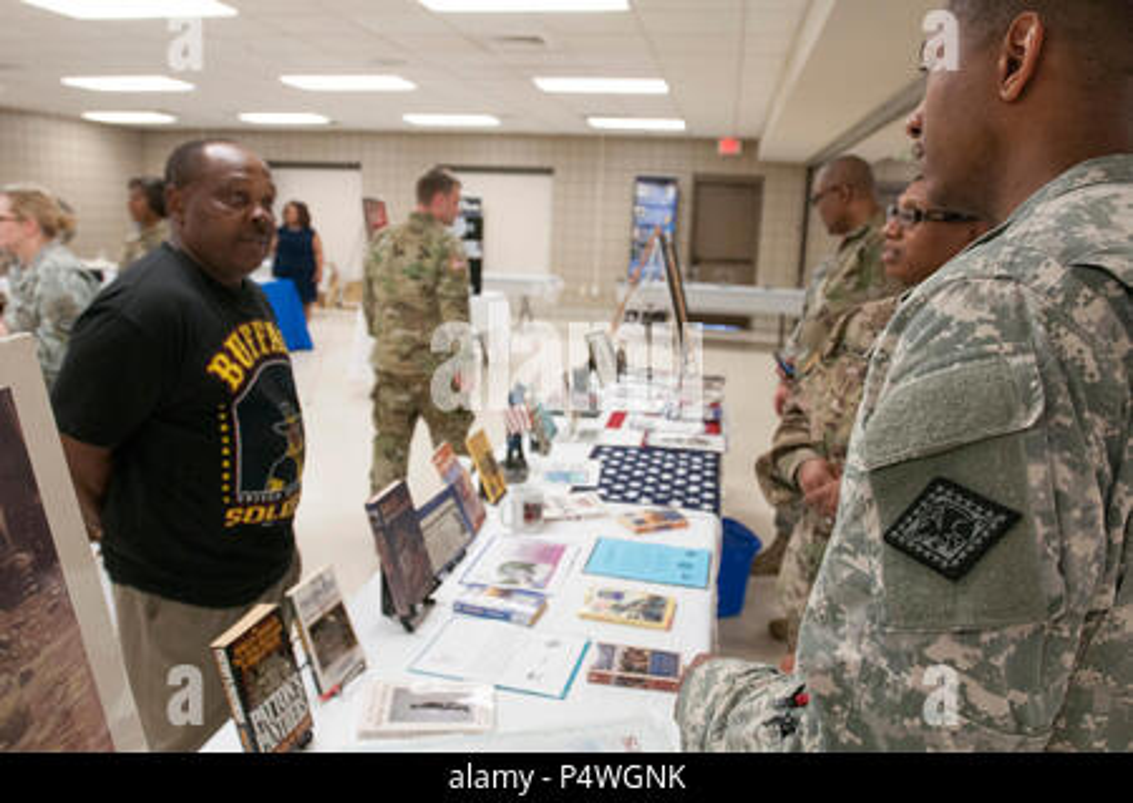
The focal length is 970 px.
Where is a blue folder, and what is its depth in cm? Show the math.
Position in the image: (650, 562)
Opposite edges: (590, 555), (711, 567)
Apparent size = √((711 − 590)² + (567 − 555)²) = 122 px
Real size ≈ 22.8 cm
Distance from the camera = focal length × real size / apparent size = 970 × 22.8 / 122 = 181.3 cm
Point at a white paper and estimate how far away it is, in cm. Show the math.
Position in the image: (504, 655)
Opposite edges: (426, 648), (580, 663)
Apparent size = √((580 − 426)² + (663 − 648)²) = 155 px
Real size ≈ 23.9 cm
Distance from the camera = focal length × real size / apparent size = 970 × 23.9 / 155 = 149.6 cm
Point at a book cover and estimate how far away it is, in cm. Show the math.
Position in the image: (263, 683)
Opposite edges: (248, 612), (280, 751)
Apparent size = √((280 − 248)² + (751 − 612)²) = 143 px
Real size ≈ 18.2 cm
Distance from the camera = focal length × real size / apparent size = 970 × 18.2 / 143 = 123.5 cm
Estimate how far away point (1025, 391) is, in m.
0.811
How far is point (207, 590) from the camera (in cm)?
158.6
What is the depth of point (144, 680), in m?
1.607
